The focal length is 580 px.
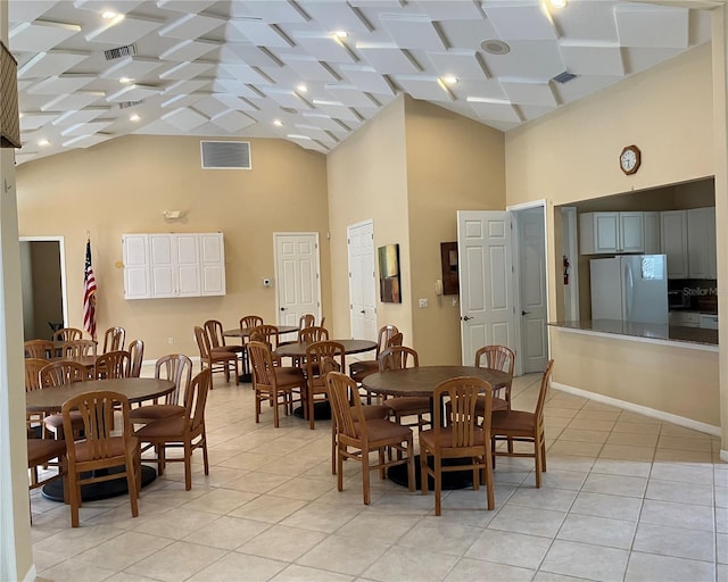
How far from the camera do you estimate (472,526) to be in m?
3.44

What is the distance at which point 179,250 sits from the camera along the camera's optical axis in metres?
10.2

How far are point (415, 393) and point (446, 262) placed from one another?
13.0ft

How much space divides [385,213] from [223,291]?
149 inches

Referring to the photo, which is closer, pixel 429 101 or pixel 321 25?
pixel 321 25

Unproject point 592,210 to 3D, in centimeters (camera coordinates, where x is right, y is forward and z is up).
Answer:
(298, 754, 105)

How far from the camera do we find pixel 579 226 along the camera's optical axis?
7.43m

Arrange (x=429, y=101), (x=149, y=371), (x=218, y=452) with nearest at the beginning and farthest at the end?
(x=218, y=452) → (x=429, y=101) → (x=149, y=371)

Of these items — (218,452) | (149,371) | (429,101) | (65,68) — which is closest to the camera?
(218,452)

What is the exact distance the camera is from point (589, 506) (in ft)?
12.0

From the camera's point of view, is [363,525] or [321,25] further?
[321,25]

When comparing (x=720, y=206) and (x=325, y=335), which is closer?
(x=720, y=206)

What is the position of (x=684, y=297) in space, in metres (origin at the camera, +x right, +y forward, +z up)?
(4.21, 7.59, -0.08)

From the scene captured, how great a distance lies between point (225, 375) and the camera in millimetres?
8633

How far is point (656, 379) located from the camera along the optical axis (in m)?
5.64

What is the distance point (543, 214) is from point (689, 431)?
3.64m

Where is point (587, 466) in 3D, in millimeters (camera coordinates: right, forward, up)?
(1694, 4371, -1332)

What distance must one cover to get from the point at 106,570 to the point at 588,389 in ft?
17.4

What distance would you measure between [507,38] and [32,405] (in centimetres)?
486

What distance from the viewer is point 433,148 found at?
7.51 metres

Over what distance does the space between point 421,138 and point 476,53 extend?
1.81 meters

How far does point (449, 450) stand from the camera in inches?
144

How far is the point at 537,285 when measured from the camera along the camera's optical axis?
809cm
